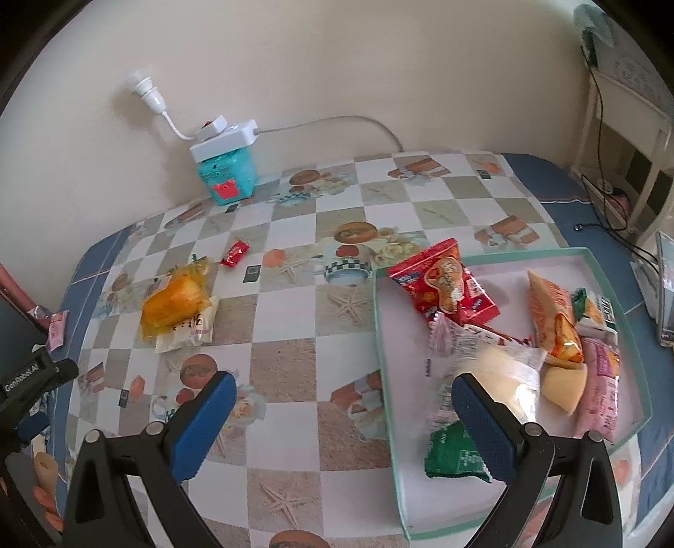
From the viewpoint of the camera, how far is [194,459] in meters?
0.06

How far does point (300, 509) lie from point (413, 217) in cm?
34.5

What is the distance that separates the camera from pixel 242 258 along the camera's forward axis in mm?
322

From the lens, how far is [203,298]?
0.799 feet

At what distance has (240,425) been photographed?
0.672 feet

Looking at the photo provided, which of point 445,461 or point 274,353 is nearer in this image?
point 445,461

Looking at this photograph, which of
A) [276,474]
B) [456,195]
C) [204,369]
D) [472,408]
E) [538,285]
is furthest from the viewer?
[456,195]

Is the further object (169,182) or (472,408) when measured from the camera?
(169,182)

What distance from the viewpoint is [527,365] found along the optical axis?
13.8cm

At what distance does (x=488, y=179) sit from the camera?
1.151 feet

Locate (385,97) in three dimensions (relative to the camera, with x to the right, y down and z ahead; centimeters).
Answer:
(7.3, -33.6, 33.5)

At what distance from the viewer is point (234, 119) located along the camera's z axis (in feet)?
1.11

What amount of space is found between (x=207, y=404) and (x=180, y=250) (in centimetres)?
37.8

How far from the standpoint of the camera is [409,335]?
229 mm

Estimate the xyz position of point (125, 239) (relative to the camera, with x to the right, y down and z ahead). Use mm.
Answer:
(-501, -135, 435)

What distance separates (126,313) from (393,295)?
15.66 inches

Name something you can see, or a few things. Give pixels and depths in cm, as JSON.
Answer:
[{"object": "checked tablecloth", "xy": [286, 362], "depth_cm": 23.5}, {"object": "white power strip", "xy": [223, 137], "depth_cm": 31.2}, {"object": "teal box", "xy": [227, 179], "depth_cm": 36.4}]

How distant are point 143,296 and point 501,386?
0.46 metres
